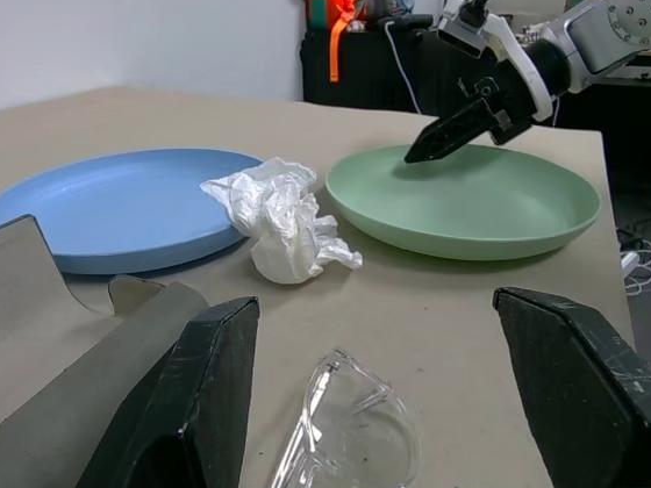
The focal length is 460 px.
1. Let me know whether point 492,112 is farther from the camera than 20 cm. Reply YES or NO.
YES
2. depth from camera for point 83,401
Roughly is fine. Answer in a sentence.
In camera coordinates, point 83,401 has a depth of 15 cm.
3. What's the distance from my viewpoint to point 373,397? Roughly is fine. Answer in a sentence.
From the viewpoint of this photo, point 373,397 is 18 cm away.
